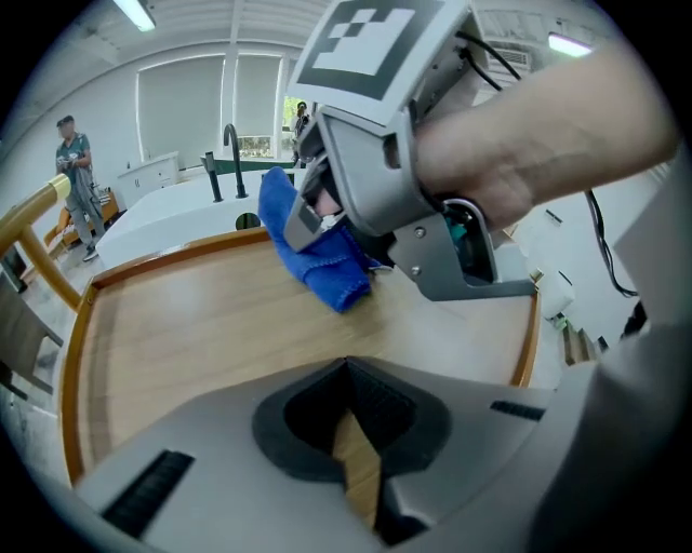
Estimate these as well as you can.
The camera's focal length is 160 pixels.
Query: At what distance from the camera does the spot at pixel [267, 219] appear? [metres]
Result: approx. 0.158 m
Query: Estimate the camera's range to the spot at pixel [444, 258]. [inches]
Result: approx. 3.4 in
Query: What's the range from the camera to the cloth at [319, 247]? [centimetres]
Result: approx. 14.4 cm
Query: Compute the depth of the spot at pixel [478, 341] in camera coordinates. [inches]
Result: approx. 5.3 in
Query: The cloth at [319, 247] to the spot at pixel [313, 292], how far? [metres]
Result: approx. 0.040 m
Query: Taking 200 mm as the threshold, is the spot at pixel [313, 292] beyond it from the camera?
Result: no
